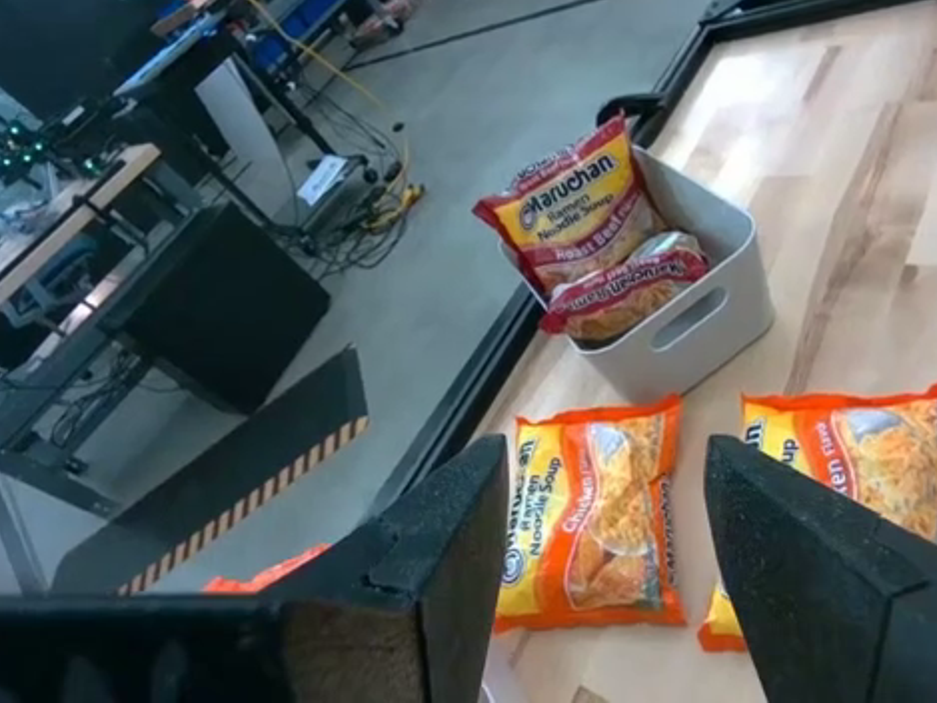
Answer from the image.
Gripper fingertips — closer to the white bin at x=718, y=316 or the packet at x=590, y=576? packet
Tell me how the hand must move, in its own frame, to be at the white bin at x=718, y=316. right 9.6 cm, down 6.5 cm, forward 29.7 cm
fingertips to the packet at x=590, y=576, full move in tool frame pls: right 1.2 cm, down 18.6 cm, forward 19.9 cm
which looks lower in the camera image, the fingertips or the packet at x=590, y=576 the packet at x=590, y=576
